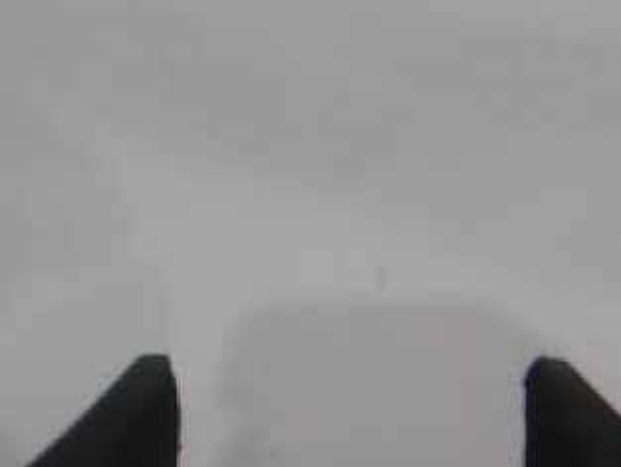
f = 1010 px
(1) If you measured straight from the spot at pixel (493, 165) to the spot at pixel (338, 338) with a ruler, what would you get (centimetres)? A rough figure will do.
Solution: My estimate is 6cm.
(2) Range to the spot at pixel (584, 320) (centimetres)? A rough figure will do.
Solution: About 26cm from the camera.
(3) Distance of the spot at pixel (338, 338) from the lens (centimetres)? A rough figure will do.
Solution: I'd estimate 26cm.
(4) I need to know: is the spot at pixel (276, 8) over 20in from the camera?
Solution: no
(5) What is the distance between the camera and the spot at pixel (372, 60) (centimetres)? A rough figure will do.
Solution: Around 29cm.
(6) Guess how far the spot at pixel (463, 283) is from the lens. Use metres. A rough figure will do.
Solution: It's roughly 0.27m from the lens.
